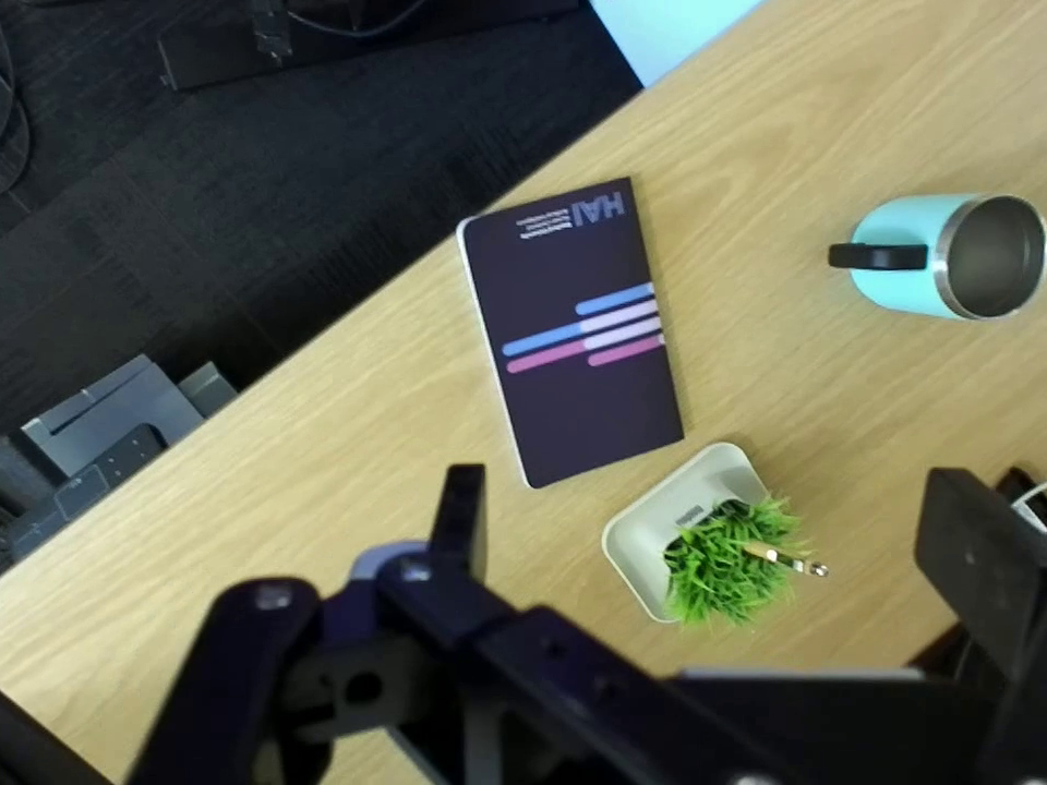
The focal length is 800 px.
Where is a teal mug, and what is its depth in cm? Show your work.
Pixel: (945, 257)
Endpoints: (940, 195), (940, 316)
Apparent size = 316 − 195 = 121 px
Real size ≈ 8.7 cm
Depth = focal length × real size ÷ apparent size = 800 × 8.7 ÷ 121 = 57.5 cm
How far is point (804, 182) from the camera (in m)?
0.64
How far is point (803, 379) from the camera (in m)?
0.67
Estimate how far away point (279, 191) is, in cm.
129.7
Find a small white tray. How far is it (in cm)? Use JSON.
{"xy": [717, 478], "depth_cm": 66.3}
